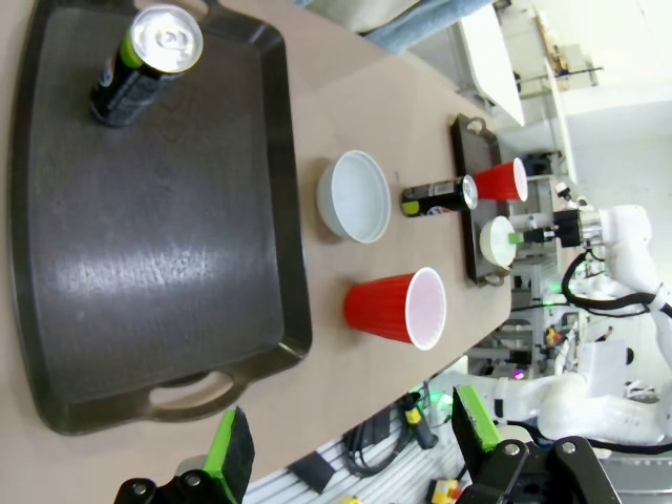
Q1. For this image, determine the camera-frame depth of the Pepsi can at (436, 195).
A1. 54.4cm

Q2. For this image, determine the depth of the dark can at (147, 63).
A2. 19.3cm

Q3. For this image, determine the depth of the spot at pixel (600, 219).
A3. 68.5cm

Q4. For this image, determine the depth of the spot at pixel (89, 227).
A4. 26.7cm

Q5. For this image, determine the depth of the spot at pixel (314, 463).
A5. 61.7cm

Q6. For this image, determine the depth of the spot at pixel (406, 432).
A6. 85.2cm

